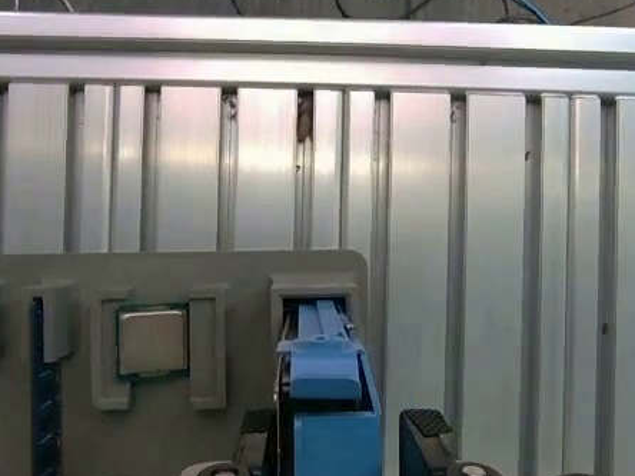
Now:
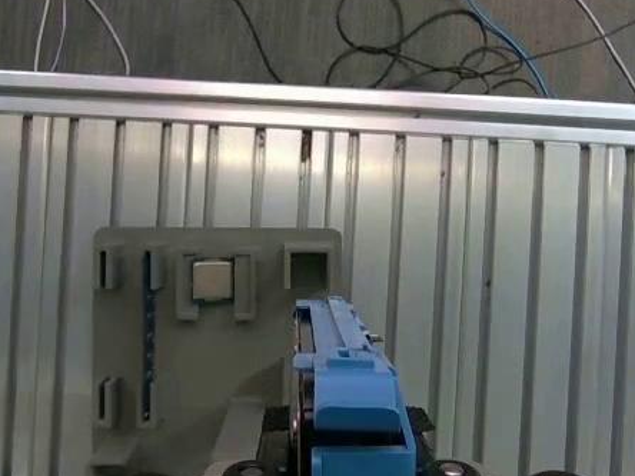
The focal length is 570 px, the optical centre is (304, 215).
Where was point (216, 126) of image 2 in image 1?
[157, 88]
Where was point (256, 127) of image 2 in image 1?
[223, 88]
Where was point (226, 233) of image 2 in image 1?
[176, 262]
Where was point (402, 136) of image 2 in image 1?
[460, 96]
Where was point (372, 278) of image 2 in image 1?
[419, 329]
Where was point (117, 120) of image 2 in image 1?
out of view
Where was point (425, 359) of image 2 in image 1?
[509, 459]
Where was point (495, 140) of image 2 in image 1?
[611, 99]
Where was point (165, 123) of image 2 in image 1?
[73, 86]
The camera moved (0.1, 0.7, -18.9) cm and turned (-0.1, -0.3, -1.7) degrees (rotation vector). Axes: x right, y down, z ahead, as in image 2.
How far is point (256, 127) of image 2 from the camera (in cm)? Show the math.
In image 1: (223, 88)
Lens distortion: small
Corrected for the turn = (223, 88) rotated by (0.1, 0.3, 1.7) degrees = (230, 85)
Disparity in y = 85 - 127 = -42 px
Pixels from centre = 85 - 215 = -130 px
Depth = (focal length · move down - pixels from centre · move ahead) / disparity = (570 · 0.7 - (-130) · (-18.9)) / (-42) = (399 - 2457) / (-42) = -2058 / (-42) = 49.0 cm
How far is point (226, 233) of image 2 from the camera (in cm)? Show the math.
In image 1: (176, 262)
Lens distortion: small
Corrected for the turn = (176, 262) rotated by (0.1, 0.3, 1.7) degrees = (178, 257)
Disparity in x = 178 - 226 = -48 px
Pixels from centre = 178 - 304 = -126 px
Depth = (focal length · move right - pixels from centre · move ahead) / disparity = (570 · 0.1 - (-126) · (-18.9)) / (-48) = (57 - 2381.4) / (-48) = -2324.4 / (-48) = 48.4 cm
